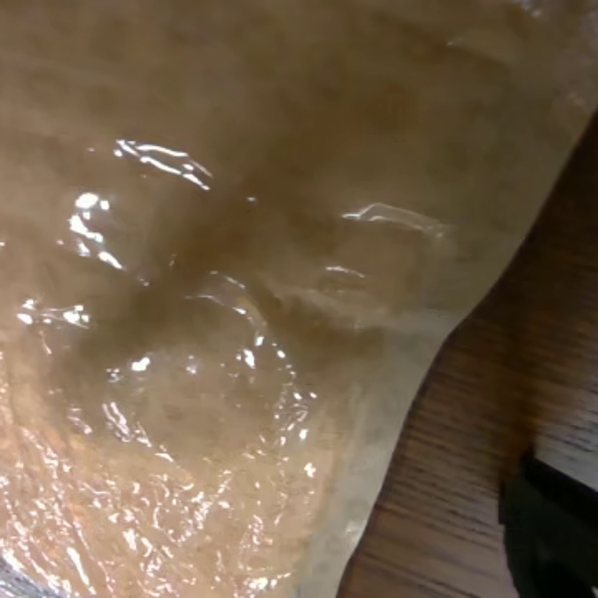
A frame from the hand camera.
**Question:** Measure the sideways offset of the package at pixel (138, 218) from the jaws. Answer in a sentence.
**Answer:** To line the gripper up with the package at pixel (138, 218), it needs to move 20mm to the left.

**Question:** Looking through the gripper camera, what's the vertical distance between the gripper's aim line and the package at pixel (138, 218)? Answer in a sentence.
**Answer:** From the hand camera's perspective, the package at pixel (138, 218) is offset from the gripper centerline by 44mm up.

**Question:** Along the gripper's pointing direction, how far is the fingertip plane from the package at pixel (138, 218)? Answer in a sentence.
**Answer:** For the fingertips to be even with the package at pixel (138, 218), the arm must advance 17mm.

